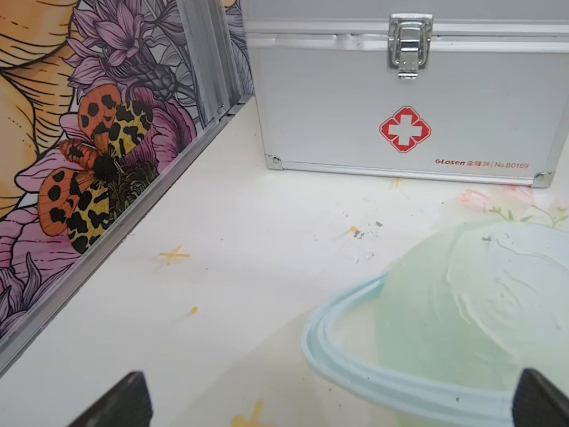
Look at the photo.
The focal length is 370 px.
Okay, the spot at pixel (x=130, y=58) versus the spot at pixel (x=278, y=423): which one's closer to the camera? -> The spot at pixel (x=278, y=423)
How much farther from the camera is the spot at pixel (x=82, y=111) than the spot at pixel (x=431, y=70)? -> About 4.0 inches
Is the spot at pixel (x=502, y=156) or the spot at pixel (x=111, y=383) the nearer one? -> The spot at pixel (x=111, y=383)
what depth is the spot at pixel (x=237, y=213) at -> About 12.2 inches
What's the straight distance from the spot at pixel (x=431, y=70) over to the spot at pixel (x=237, y=213)? -> About 7.1 inches
What's the straight distance from the spot at pixel (x=130, y=58) over to the spot at pixel (x=82, y=111)? -> About 3.0 inches
